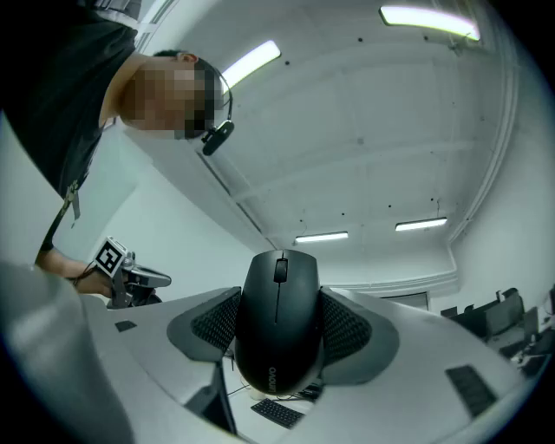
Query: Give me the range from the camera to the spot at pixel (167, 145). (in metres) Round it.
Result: Approximately 1.85 metres.
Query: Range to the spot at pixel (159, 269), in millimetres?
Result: It's 1464 millimetres away.
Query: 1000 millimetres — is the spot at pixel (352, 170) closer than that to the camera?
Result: no
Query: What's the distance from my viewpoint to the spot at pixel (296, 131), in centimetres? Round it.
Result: Looks like 181 centimetres.
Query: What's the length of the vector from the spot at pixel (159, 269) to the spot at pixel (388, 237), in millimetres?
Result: ~5016 millimetres
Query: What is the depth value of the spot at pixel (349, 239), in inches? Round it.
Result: 137 inches or so.
